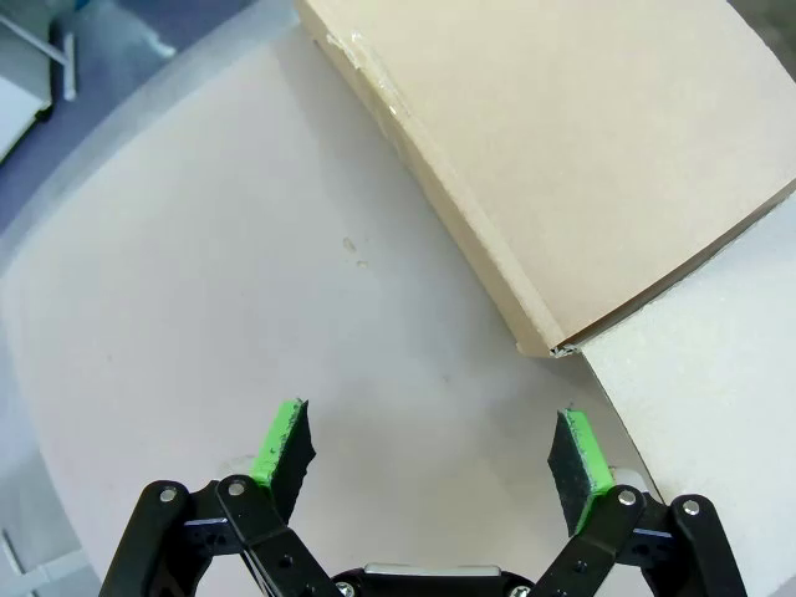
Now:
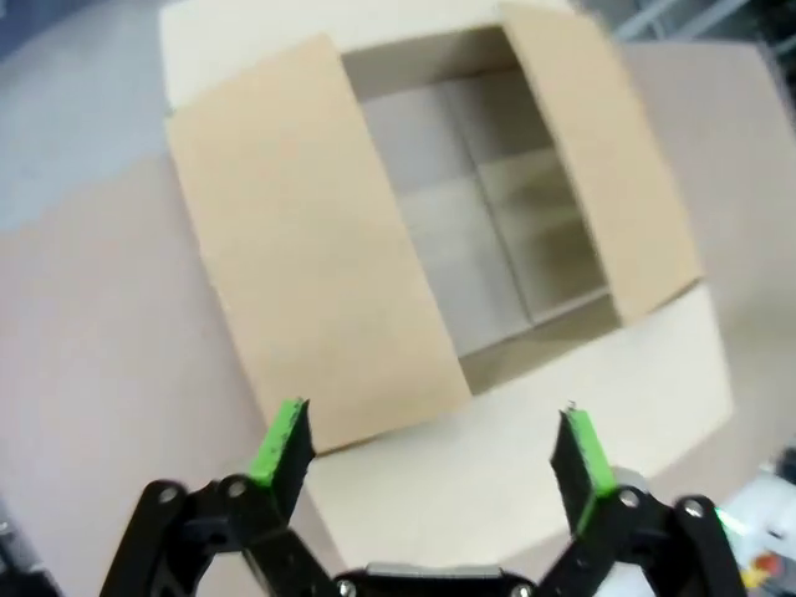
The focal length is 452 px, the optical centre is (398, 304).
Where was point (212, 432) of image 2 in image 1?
[379, 398]
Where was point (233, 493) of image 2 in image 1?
on the gripper
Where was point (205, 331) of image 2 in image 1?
[352, 240]
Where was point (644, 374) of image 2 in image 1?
out of view
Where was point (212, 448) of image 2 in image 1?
[382, 425]
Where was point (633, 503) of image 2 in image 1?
on the gripper
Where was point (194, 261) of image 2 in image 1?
[322, 151]
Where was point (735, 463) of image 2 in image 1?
out of view
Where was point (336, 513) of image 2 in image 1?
[671, 441]
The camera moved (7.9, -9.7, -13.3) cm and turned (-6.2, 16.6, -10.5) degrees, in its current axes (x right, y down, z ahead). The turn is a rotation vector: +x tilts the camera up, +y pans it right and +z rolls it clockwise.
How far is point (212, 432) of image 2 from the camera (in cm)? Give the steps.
Match in image 1: (379, 398)
Lens distortion: too large to triangulate
Depth by eye ≈ 36.6 cm
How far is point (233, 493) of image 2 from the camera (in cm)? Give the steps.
Match in image 1: it moves with the camera, so can't triangulate
Depth by eye ≈ 10.4 cm
